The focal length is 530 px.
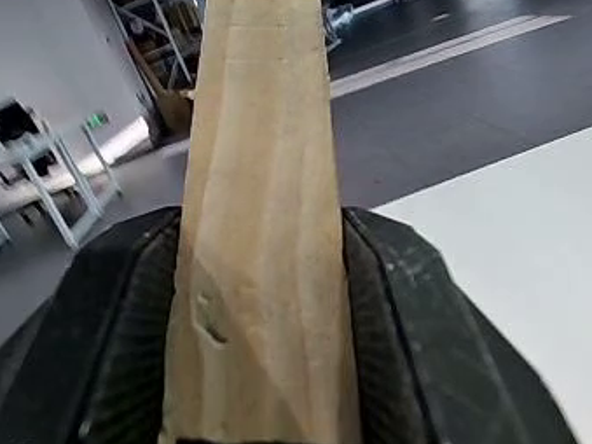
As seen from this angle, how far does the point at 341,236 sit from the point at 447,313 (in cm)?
2.6

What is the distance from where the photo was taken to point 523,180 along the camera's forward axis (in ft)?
1.604

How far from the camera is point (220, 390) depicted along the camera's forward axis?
0.075 metres

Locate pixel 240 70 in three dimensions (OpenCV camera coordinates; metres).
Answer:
(-0.011, -0.030, 0.101)

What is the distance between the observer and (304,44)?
104 millimetres

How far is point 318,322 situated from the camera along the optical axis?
0.079 m

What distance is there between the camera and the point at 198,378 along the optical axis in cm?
7.5

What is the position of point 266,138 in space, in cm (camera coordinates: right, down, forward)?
(-0.5, -1.5, 9.2)

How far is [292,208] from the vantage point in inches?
3.41

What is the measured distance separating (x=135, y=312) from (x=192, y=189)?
29mm

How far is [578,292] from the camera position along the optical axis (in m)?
0.335

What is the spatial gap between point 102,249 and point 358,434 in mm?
42

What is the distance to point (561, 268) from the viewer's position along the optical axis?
36.2cm

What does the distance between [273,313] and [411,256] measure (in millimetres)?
22

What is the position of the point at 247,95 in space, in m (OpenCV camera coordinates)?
(-0.009, -0.024, 0.098)

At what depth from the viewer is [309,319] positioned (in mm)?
79

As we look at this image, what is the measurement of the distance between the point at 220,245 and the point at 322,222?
0.017 metres
